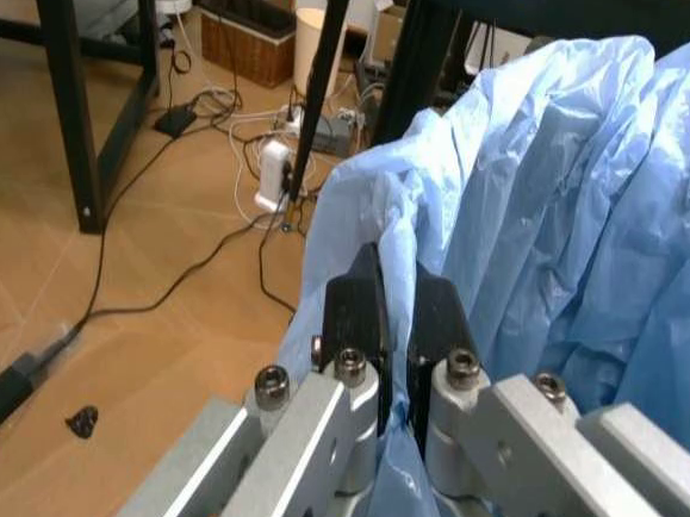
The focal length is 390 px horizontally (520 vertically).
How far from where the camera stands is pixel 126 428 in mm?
771

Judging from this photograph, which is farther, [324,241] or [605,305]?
[605,305]

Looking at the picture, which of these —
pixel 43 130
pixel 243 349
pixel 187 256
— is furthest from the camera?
pixel 43 130

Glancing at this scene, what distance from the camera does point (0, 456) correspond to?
2.280 ft

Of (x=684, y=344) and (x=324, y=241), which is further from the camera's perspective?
(x=684, y=344)

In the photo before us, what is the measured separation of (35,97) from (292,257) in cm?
105.4

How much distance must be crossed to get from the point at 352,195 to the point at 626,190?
0.125 metres

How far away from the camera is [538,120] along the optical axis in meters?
0.150

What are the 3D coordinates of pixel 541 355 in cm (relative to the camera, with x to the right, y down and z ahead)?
(9.6, 3.5, 18.3)

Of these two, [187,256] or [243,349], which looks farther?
[187,256]

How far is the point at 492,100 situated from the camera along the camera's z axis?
0.137m

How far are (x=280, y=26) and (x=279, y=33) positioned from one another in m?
0.191

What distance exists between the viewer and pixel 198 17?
218.8 cm

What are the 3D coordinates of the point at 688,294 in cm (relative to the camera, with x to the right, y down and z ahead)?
(14.5, 1.1, 15.7)

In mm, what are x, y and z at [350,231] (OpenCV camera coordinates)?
(2, -6, 122)

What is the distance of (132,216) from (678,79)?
4.064 feet

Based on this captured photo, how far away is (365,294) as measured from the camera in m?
0.097

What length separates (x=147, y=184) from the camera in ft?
4.070

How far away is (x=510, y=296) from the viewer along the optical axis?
18.0 cm

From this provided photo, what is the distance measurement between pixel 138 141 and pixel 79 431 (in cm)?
86.5

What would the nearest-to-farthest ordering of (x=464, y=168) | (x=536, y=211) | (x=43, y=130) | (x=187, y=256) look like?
(x=464, y=168)
(x=536, y=211)
(x=187, y=256)
(x=43, y=130)

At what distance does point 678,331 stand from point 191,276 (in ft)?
3.448

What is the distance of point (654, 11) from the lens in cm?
26.5
